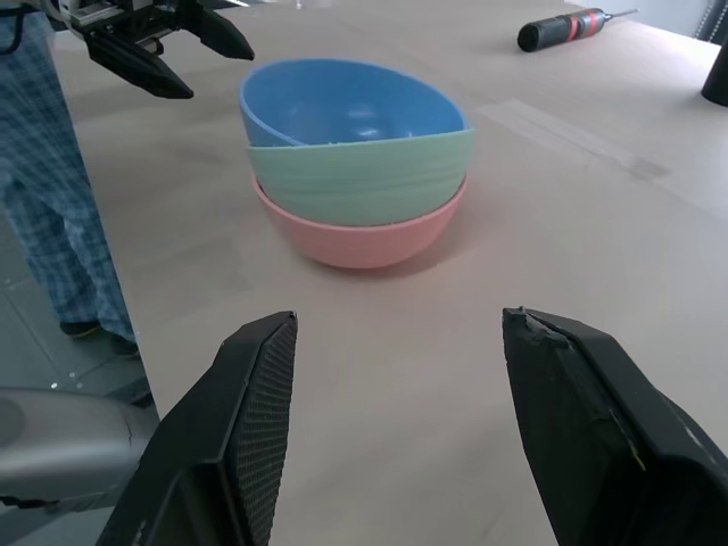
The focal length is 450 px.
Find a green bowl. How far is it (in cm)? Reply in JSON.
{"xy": [377, 183], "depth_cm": 22.8}
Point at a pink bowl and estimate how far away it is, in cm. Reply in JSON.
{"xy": [362, 240], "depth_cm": 24.9}
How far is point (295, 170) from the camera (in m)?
0.228
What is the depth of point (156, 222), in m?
0.319
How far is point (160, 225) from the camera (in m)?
0.316
